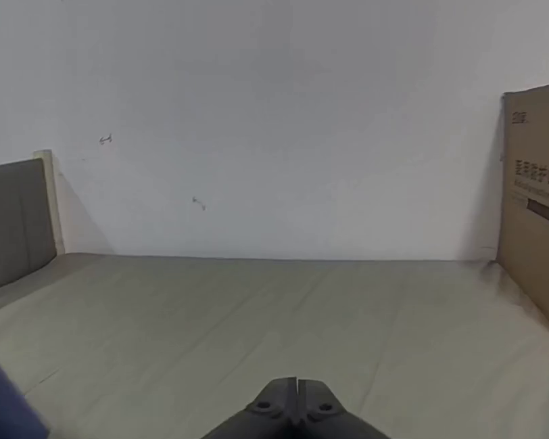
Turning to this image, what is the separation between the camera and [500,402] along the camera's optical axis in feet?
1.474

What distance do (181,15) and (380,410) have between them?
1155 mm

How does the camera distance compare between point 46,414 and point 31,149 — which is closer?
point 46,414

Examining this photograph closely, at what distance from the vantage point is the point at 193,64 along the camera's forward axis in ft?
3.594

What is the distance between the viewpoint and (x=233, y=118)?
111.0cm

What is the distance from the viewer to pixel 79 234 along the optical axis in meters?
1.308

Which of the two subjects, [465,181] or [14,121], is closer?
[465,181]

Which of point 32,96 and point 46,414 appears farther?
point 32,96

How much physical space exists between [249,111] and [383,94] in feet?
1.280

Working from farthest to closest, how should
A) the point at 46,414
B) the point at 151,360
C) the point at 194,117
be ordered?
1. the point at 194,117
2. the point at 151,360
3. the point at 46,414

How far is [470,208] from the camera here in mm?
1033

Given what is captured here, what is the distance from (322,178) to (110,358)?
74.2 centimetres

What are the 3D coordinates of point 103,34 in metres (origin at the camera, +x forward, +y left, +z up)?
(1.126, 0.581, 0.620)

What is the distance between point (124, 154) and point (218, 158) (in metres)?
0.335

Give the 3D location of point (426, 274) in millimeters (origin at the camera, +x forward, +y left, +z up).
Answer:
(962, -404, -146)

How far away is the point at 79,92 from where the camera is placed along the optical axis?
1.190 meters

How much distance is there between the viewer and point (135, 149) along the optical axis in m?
1.193

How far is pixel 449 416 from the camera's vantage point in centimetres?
44.2

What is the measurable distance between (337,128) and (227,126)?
1.067ft

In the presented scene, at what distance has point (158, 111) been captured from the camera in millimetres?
1151

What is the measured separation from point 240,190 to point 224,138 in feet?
0.539

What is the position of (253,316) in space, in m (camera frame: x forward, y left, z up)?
(0.782, 0.045, -0.201)

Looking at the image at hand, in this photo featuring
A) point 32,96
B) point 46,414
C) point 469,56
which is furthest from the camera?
point 32,96
